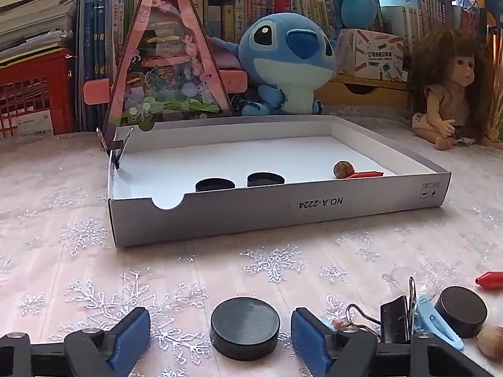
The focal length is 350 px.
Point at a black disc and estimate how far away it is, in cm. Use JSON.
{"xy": [246, 327], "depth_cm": 15.6}
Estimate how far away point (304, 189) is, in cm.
23.9
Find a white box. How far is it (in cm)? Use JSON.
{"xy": [364, 205], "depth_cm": 26.3}
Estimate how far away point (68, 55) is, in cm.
43.9
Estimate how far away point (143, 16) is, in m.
0.361
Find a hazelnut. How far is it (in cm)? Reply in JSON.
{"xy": [496, 342], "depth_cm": 13.3}
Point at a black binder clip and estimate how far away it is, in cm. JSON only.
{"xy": [394, 320], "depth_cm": 14.1}
